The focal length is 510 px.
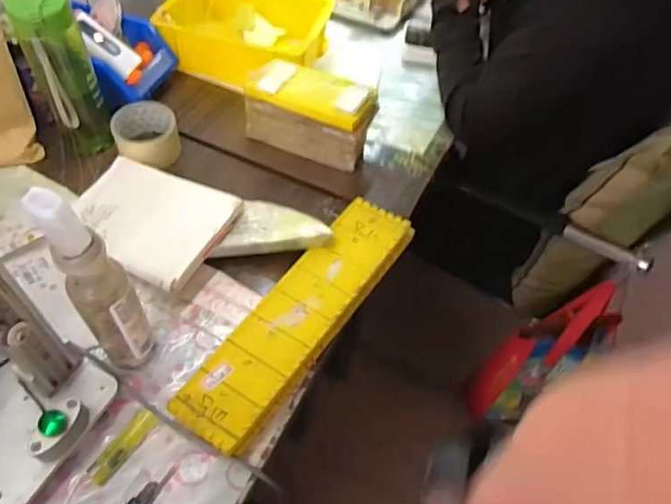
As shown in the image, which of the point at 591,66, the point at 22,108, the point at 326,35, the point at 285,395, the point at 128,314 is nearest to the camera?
the point at 128,314

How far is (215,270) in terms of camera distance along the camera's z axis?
1.975 feet

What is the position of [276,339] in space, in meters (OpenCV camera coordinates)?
(-0.064, 0.094, 0.528)

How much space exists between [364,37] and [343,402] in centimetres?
72.9

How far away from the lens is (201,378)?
497mm

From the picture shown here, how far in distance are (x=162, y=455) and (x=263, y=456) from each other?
98 mm

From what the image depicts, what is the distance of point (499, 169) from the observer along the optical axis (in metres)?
0.855

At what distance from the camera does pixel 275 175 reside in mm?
746

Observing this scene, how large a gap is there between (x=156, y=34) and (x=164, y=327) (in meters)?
0.478

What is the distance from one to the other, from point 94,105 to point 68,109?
3.9 centimetres

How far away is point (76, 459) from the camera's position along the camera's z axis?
45.5 centimetres

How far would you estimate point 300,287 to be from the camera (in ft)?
1.861

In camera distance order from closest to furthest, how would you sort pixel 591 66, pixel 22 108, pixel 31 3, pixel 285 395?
pixel 285 395, pixel 31 3, pixel 22 108, pixel 591 66

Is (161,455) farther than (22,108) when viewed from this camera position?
No

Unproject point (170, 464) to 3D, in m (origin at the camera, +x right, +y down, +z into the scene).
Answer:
(-0.160, 0.205, 0.465)

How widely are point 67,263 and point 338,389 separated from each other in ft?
2.684

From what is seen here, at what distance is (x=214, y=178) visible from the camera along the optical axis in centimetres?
74.0

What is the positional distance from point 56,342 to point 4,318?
0.077m

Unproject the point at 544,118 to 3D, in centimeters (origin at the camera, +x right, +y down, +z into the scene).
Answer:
(30.7, -19.3, 79.6)

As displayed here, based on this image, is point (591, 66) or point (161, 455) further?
point (591, 66)

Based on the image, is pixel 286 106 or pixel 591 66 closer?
pixel 286 106

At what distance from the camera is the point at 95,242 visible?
1.306 feet

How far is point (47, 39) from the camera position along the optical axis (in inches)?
23.59
